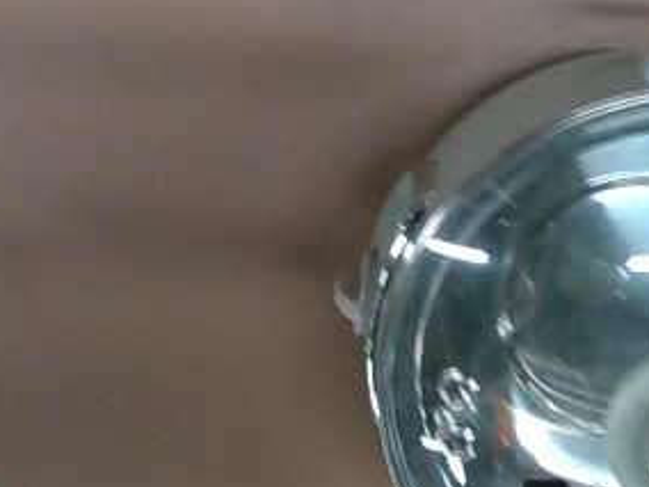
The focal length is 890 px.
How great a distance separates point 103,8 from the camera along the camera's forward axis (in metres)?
0.464

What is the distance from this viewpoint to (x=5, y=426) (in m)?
0.547

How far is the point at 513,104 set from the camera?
384 mm

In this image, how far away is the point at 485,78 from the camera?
17.61 inches

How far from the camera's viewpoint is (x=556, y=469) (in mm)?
448

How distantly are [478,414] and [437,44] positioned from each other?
189mm

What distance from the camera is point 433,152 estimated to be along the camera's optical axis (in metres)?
0.420

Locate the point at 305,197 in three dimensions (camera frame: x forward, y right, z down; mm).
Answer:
(479, -10, -25)

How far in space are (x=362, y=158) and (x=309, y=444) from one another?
171mm

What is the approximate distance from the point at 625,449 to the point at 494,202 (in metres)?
0.100

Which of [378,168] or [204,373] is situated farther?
[204,373]

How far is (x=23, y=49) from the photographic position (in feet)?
1.565

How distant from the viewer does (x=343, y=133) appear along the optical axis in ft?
1.528

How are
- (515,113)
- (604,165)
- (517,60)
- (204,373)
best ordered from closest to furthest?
1. (515,113)
2. (604,165)
3. (517,60)
4. (204,373)

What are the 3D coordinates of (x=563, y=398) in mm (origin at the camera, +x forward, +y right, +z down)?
(439, 117, 75)

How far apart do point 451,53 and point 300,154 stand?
95 mm

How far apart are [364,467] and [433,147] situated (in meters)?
0.191

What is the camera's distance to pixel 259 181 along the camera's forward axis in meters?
0.480

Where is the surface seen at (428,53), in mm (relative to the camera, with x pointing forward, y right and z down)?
(447, 53, -97)

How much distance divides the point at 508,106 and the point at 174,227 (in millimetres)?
203

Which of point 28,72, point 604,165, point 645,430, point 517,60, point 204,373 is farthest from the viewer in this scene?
point 204,373

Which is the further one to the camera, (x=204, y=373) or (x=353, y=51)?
(x=204, y=373)
